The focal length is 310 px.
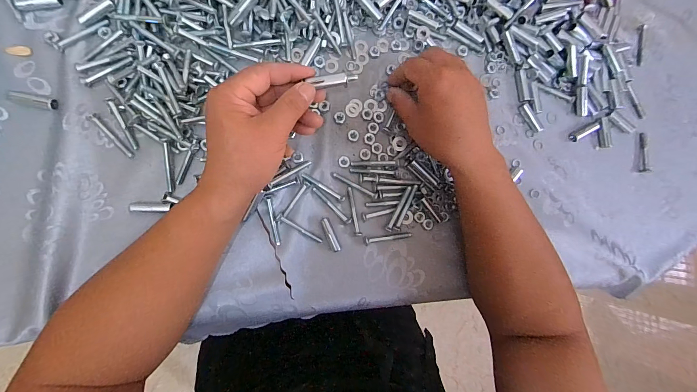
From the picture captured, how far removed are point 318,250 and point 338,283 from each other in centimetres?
4.4

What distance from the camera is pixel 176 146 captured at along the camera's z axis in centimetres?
32.9

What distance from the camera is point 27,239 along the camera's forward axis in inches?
11.89

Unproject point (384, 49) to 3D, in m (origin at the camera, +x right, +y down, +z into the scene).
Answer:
(0.044, -0.177, 0.375)

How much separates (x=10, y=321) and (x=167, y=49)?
306 millimetres

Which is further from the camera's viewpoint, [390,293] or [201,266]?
[390,293]

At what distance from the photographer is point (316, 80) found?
0.930 feet

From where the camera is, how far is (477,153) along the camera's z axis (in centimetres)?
29.5

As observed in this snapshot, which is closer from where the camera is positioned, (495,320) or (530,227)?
(530,227)

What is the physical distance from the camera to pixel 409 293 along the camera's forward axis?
363mm

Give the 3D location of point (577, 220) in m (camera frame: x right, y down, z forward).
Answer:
(0.294, 0.031, 0.398)

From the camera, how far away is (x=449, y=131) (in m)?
0.29

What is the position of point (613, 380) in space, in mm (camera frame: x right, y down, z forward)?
(1105, 771, 1296)

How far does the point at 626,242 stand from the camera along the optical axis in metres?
0.41

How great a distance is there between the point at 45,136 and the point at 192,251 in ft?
0.69

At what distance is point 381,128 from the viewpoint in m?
0.36

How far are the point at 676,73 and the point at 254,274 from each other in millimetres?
626

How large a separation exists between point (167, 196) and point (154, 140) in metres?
0.06

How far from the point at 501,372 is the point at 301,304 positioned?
231 mm

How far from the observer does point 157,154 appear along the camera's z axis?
0.33 metres

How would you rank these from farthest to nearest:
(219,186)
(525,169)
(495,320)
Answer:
(525,169) > (495,320) > (219,186)

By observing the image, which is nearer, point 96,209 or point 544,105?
point 96,209

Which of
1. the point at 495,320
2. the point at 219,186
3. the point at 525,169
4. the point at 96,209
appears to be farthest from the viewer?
the point at 525,169
